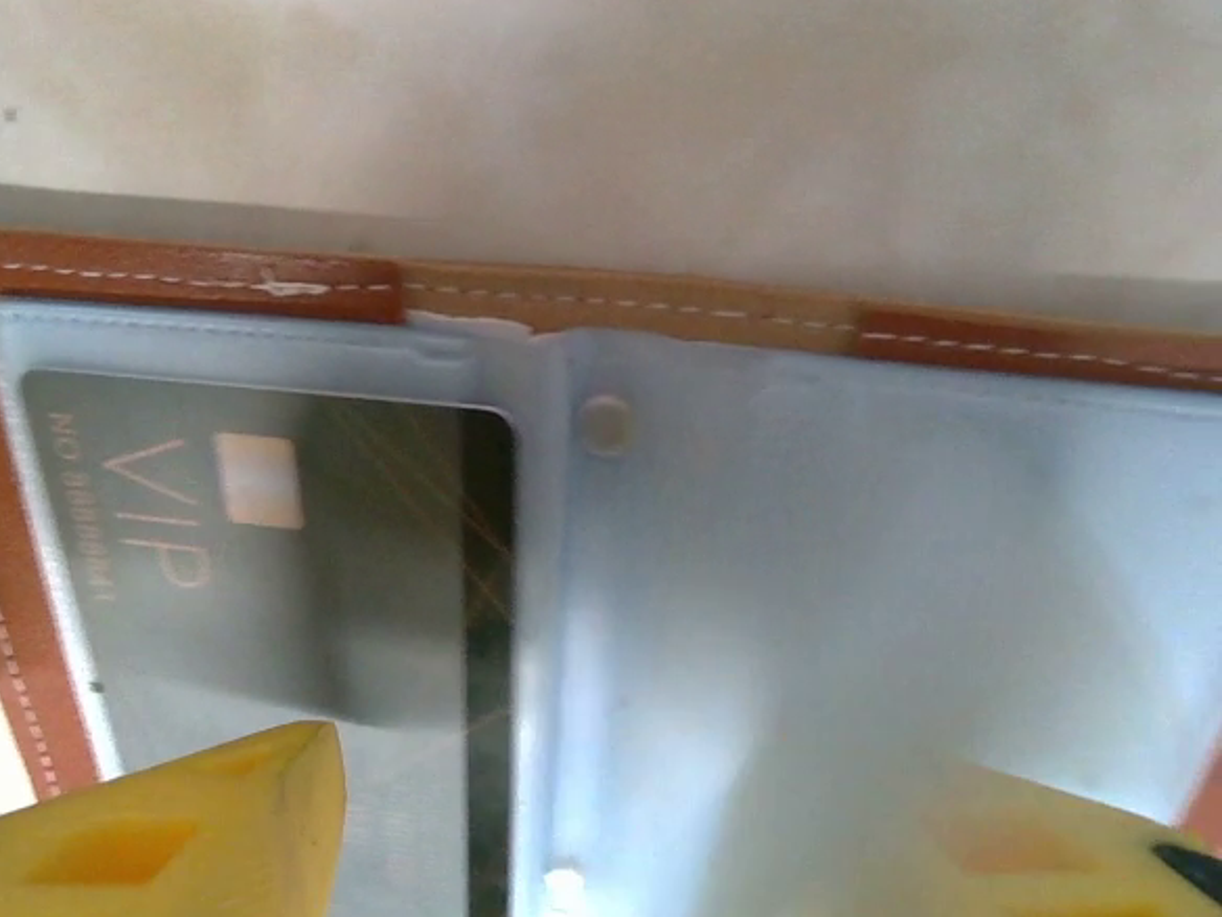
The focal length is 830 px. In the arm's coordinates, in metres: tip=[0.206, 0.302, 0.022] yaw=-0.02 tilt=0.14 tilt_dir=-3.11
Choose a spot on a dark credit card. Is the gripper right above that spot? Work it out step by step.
Dark credit card: pixel (302, 545)
Where the gripper would land: (562, 732)
Gap right in the image ≈ -0.028 m
Gap up in the image ≈ 0.024 m
Image right, in the arm's axes = (cos(yaw), sin(yaw)) = (cos(-0.02), sin(-0.02)) = (1.000, -0.020)
Image up, in the arm's axes = (-sin(yaw), cos(yaw)) = (0.020, 1.000)
Move = gap right * image right + gap up * image up = -0.028 * (1.000, -0.020) + 0.024 * (0.020, 1.000) = (-0.028, 0.025) m
Goal = tip + move = (0.206, 0.302) + (-0.028, 0.025) = (0.178, 0.327) m
Distance to move = sqrt((-0.028)^2 + 0.025^2) = 0.038 m
Lined up (within 0.02 m)? 0.038 >= 0.02, so no
